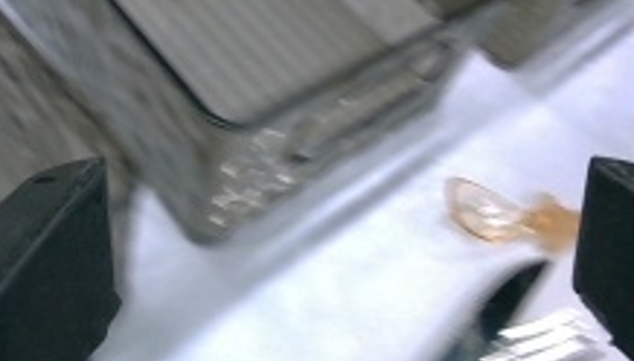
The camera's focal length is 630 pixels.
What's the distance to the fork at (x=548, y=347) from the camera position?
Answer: Depth: 0.254 m.
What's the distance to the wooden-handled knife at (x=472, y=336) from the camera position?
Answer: Depth: 0.241 m.
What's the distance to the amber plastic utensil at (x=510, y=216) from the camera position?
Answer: Depth: 0.285 m.
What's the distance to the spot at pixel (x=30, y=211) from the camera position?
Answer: Depth: 0.080 m.
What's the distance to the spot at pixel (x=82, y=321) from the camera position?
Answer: Depth: 0.088 m.
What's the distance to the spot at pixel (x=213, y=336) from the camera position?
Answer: Depth: 0.224 m.
